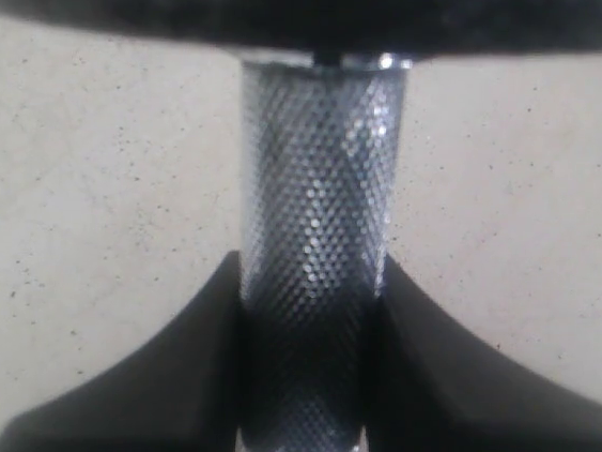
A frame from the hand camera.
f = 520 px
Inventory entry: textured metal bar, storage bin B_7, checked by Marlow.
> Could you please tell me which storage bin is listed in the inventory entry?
The listed storage bin is B_7.
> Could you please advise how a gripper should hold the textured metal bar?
Grip it firmly from both sides
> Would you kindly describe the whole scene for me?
A shiny, silver-coloured bar with a textured surface runs down the middle of the view, with dark gripper fingers on either side of its lower part. A blurry black shape crosses the top of the photo. Behind everything is a pale surface with small dark specks.
> Any idea how far the dumbbell bar at x=318, y=171 is from the point at x=87, y=356 (cm)? Reply in plain English.
It's about 12.1 centimetres.
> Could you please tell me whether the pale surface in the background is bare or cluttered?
Bare, apart from small specks
> does the point at x=172, y=361 sit closer to the lens than the point at x=425, y=89 does
Reply YES or NO.
YES
